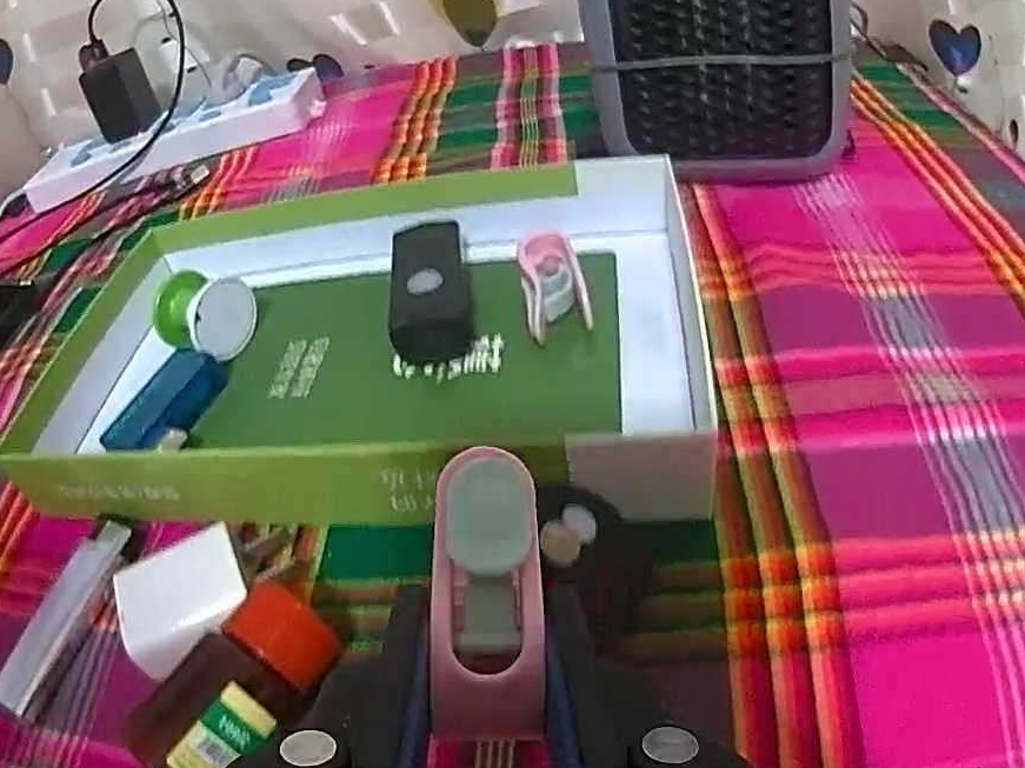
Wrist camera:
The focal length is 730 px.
Q1. If you set aside whichever of the red cap seen at (277,626) and the grey heater is farther from the camera, is the red cap seen at (277,626) what remains?
1. no 2. yes
A1. 2. yes

Q2. Would the grey heater need a longer hook than the red cap seen at (277,626) to pull it in to the camera?
1. no 2. yes
A2. 2. yes

Q3. If a tool sweeps the grey heater leftward in the camera image, does the grey heater get closer to the red cap seen at (277,626)?
1. no 2. yes
A3. 2. yes

Q4. If the image were rotated 180 degrees, which side of the red cap seen at (277,626) would the grey heater be on, left or right?
1. right 2. left
A4. 2. left

Q5. If you index the photo as a matrix with rows counted from the top, does the grey heater sit in an earlier row than the pink clip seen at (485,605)?
1. no 2. yes
A5. 2. yes

